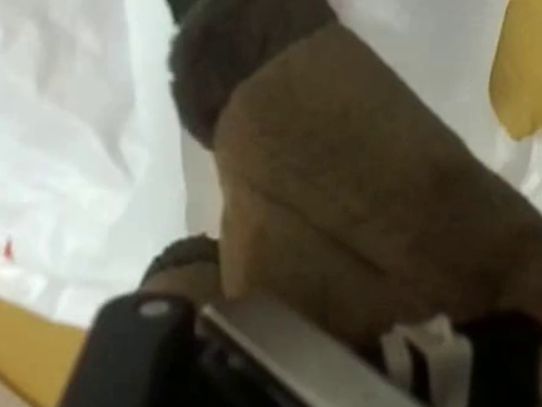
depth reading for the spot at pixel 0,300: 0.47m.
the spot at pixel 400,55 range from camera: 0.38m.
distance from the spot at pixel 400,55 to the spot at pixel 513,18: 0.05m.
depth reading for the spot at pixel 503,20: 0.37m.
the spot at pixel 503,20 to the spot at pixel 359,6 dist: 0.06m.
the spot at pixel 359,6 distance from lens: 0.38m.
